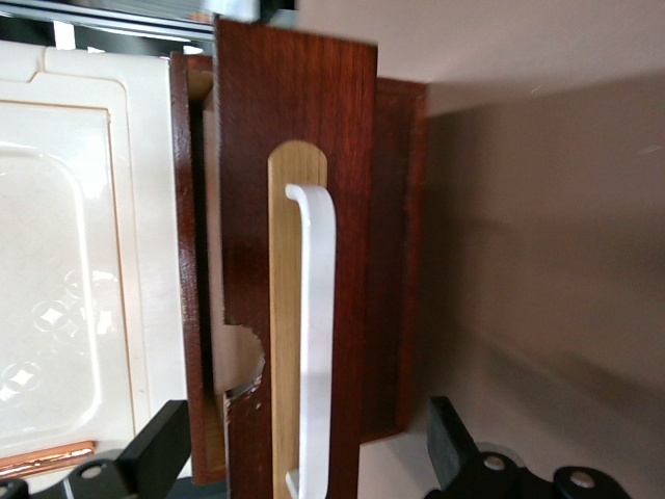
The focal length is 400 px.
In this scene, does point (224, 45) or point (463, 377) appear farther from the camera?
point (463, 377)

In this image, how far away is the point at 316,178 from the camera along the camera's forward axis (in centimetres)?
19.8

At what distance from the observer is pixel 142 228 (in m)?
0.294

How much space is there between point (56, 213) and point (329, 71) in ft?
0.707

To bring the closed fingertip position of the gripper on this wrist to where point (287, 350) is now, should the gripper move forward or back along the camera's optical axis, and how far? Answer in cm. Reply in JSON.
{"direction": "forward", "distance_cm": 4.5}

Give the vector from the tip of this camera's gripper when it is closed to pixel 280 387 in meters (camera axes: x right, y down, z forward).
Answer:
(-0.017, 0.018, 0.050)

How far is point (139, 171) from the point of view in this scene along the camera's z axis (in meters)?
0.285

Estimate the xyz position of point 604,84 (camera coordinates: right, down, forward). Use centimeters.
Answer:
(13.1, -8.3, 19.5)

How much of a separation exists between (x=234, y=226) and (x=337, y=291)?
0.214ft

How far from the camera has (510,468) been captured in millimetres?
99

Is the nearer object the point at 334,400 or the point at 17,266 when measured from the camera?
the point at 334,400

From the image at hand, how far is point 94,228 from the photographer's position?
11.20 inches

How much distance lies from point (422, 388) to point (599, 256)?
8.68 inches

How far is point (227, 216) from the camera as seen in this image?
0.187m

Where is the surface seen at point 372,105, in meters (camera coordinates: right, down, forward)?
(0.019, -0.075, 0.203)

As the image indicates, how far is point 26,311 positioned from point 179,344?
10.6 cm

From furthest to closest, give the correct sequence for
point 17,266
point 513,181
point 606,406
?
point 17,266 > point 513,181 > point 606,406

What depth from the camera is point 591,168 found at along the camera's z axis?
20.4cm

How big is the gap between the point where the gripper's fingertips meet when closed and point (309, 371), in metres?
0.025

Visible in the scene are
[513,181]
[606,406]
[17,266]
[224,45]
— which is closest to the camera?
[224,45]

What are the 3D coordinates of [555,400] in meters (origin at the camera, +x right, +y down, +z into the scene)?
(0.128, 0.085, 0.233)

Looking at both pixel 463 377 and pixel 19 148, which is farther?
pixel 463 377

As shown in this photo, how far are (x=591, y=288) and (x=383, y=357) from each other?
0.215 meters

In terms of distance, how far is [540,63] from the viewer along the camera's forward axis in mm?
229

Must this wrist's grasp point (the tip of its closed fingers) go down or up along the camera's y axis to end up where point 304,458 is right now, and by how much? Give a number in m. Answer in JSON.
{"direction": "down", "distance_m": 0.048}

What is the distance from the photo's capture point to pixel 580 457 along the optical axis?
0.726 ft

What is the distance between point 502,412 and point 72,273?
318 mm
